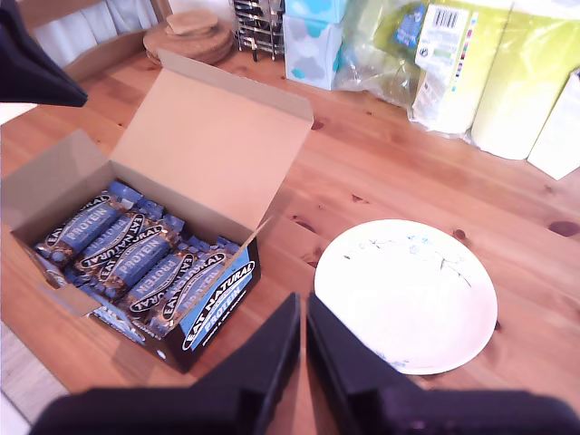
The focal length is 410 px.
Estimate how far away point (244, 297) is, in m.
0.478
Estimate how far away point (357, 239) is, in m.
0.508
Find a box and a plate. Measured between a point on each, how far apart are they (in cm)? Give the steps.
Box: pixel (194, 151), depth ≈ 48.3 cm
Plate: pixel (411, 292), depth ≈ 47.6 cm
Difference across the image ≈ 30.2 cm
Depth difference = 48.3 − 47.6 = 0.7 cm
Straight-line distance = √(difference across the image² + depth difference²) = √(30.2² + 0.7²) = 30.2 cm
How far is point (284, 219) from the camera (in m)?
0.569
